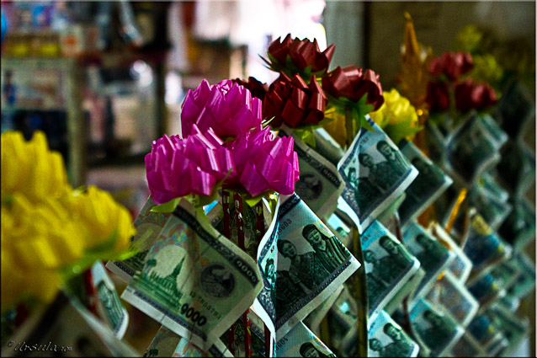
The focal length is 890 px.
Between the yellow ribbon flower seen at (396, 117) and the magenta ribbon flower seen at (187, 165), the one more in the foreground is the magenta ribbon flower.
Seen from the camera, the lao banknote seen at (194, 279) lies at a depth of 0.624 m.
The z-distance from the camera to the point at (365, 242) is 0.831 m.
